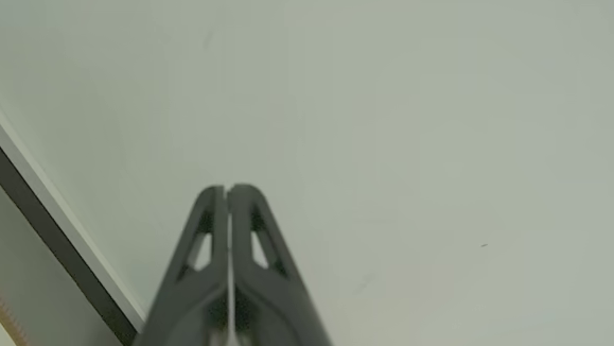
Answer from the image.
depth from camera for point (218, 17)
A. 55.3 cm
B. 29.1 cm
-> A. 55.3 cm
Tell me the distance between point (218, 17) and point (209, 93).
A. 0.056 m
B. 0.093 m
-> B. 0.093 m
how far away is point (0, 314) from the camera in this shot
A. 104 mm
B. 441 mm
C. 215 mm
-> B. 441 mm
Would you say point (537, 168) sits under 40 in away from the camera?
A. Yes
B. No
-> A. Yes
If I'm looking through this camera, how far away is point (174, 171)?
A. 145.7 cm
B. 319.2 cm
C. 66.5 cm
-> C. 66.5 cm
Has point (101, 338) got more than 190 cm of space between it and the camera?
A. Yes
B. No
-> B. No
